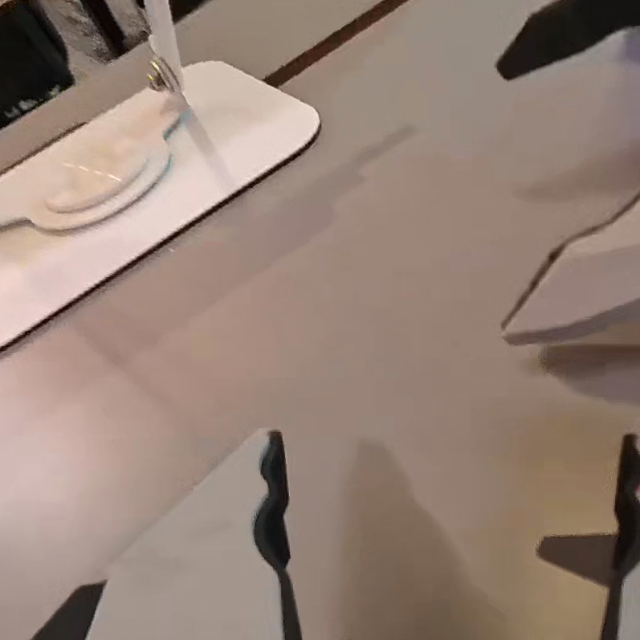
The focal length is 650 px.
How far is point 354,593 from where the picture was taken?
0.18 meters

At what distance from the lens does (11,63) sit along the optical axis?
1803 millimetres

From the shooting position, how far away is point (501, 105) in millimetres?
349

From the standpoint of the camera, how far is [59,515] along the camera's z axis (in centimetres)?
25.5

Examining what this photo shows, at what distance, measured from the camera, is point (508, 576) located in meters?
0.17

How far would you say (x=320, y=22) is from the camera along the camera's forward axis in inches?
19.71
